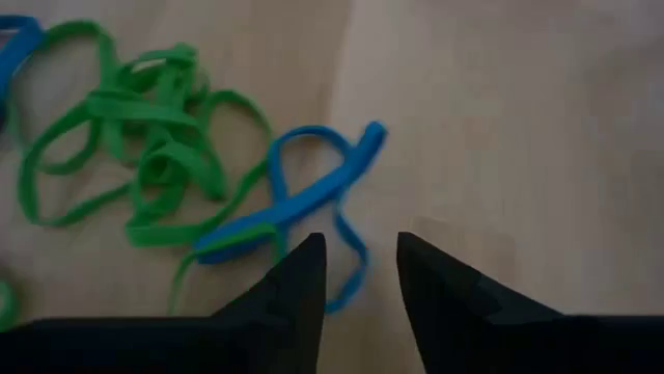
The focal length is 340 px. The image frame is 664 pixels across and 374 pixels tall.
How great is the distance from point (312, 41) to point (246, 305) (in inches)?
5.31

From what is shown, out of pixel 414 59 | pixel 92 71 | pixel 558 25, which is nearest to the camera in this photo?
pixel 92 71

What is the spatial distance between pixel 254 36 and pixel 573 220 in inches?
6.44

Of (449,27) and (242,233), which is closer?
(242,233)

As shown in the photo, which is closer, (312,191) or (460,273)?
(460,273)

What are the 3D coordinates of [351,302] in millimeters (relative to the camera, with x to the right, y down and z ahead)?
(6, 40, 118)

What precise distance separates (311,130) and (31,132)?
0.348 ft

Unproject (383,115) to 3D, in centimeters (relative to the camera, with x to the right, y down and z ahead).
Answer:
(2.2, -3.3, 14.9)

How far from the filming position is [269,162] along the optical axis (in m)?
0.13

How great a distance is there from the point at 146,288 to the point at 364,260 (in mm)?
75

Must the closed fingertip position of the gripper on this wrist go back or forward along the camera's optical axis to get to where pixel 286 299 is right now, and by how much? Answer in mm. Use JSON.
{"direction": "back", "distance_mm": 45}

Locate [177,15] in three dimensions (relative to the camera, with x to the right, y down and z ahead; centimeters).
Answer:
(-7.3, -8.2, 15.5)

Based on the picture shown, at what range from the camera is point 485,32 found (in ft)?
0.58

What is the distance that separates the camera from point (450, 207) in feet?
0.45

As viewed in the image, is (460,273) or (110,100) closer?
(460,273)

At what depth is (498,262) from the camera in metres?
0.13

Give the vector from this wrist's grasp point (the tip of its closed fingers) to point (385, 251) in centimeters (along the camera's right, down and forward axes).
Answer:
(0.9, 0.4, 1.7)

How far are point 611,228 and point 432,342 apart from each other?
0.12 metres

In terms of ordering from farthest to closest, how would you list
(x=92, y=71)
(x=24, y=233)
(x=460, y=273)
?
(x=92, y=71) → (x=24, y=233) → (x=460, y=273)

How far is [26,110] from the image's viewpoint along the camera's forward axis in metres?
0.13

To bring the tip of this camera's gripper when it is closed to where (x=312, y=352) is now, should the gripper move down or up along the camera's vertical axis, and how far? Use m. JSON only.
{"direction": "down", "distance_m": 0.020}

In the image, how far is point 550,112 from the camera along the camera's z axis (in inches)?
6.40

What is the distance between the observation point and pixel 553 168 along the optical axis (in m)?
0.15

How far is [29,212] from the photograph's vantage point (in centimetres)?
11.3

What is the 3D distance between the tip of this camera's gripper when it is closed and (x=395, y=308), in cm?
2.8

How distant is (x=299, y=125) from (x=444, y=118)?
0.217 feet

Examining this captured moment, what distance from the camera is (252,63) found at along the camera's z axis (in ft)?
0.49
